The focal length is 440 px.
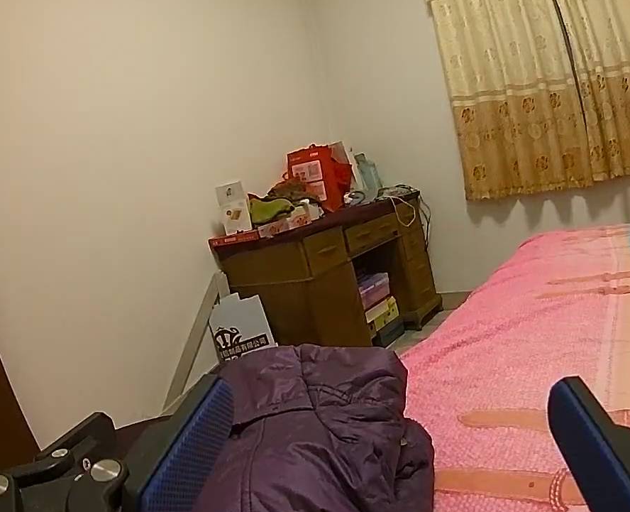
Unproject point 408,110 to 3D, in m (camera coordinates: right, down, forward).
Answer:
(0.524, -0.853, 2.418)

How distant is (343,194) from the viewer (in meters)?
2.413

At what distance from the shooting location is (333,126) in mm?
2752

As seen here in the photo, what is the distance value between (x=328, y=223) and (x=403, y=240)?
64.1cm

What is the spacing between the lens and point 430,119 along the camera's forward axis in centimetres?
235.0

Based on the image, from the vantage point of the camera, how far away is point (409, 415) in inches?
20.55

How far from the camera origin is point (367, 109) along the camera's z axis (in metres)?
2.574

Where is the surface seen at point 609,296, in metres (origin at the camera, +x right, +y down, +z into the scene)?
(0.543, 0.076, 0.678)

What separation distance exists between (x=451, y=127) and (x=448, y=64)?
358mm

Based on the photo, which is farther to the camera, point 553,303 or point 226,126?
point 226,126

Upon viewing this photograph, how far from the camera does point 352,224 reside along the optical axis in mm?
1984

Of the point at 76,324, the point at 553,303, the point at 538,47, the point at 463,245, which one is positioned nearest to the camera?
the point at 553,303

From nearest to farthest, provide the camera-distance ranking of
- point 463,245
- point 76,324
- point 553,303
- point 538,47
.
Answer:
point 553,303
point 76,324
point 538,47
point 463,245

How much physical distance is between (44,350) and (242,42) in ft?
6.089

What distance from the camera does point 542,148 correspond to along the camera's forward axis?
1952 mm

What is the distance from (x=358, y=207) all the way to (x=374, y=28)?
1210 mm

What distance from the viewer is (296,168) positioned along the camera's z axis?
235.5cm

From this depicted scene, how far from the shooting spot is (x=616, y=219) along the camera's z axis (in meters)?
1.824

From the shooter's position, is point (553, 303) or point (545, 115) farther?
point (545, 115)

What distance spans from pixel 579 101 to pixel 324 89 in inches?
62.78

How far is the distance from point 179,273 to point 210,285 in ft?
0.546

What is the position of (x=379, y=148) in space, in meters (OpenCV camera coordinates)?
(0.380, -0.658, 2.595)

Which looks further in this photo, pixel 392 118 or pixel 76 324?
pixel 392 118
